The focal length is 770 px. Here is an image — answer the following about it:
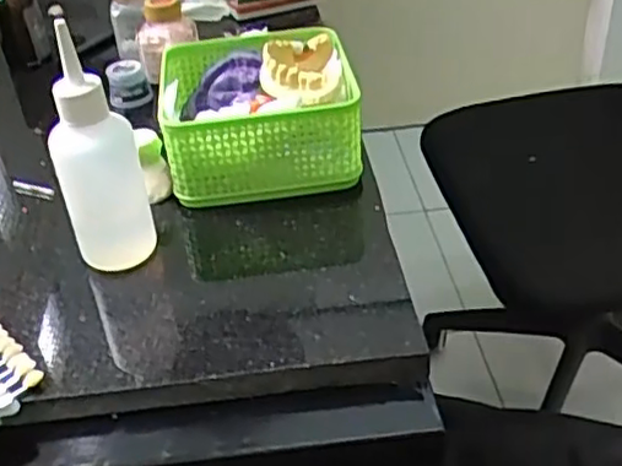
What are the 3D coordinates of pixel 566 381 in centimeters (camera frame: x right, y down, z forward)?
(44.1, 25.8, 134.7)

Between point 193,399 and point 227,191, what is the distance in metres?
0.160

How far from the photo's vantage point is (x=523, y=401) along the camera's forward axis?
152.7cm

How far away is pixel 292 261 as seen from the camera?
1.542ft

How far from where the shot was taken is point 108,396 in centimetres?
39.2

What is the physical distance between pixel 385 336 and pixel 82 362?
16.2cm

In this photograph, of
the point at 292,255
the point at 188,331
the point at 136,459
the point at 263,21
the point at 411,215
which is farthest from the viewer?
the point at 411,215

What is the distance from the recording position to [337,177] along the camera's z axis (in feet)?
1.696

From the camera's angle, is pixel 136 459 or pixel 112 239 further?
pixel 112 239

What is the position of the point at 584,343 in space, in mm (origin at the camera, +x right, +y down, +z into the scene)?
(473, 192, 1349)

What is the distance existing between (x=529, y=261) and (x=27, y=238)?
36.42 inches

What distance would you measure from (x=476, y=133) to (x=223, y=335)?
3.377 ft

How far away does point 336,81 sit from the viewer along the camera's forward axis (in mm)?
514

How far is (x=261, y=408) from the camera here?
40.5 centimetres

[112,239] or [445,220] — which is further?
[445,220]

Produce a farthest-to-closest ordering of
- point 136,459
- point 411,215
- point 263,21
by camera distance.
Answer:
point 411,215 → point 263,21 → point 136,459

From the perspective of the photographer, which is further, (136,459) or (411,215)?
(411,215)

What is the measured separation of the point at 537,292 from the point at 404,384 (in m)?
0.914

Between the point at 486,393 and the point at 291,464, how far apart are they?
1207 mm

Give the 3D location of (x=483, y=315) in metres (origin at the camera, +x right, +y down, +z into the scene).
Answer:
(0.318, 0.152, 1.427)

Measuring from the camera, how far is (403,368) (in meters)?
0.403

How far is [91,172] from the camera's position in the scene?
1.403 feet

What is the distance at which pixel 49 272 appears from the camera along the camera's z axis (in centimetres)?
47.0
